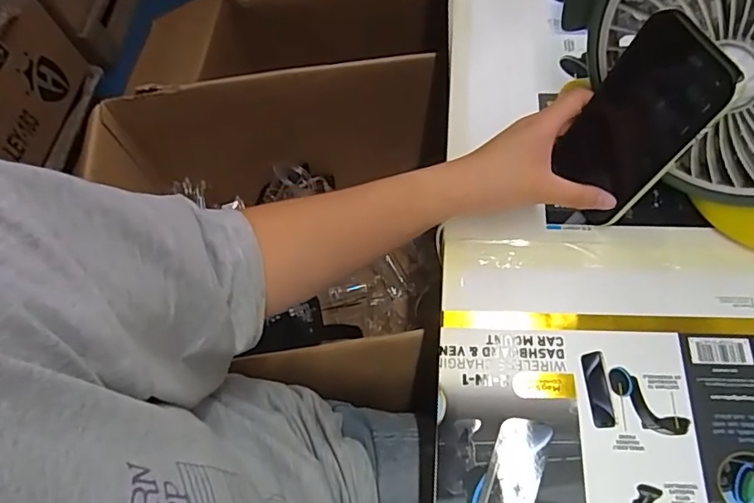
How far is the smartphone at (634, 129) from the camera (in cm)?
37.7
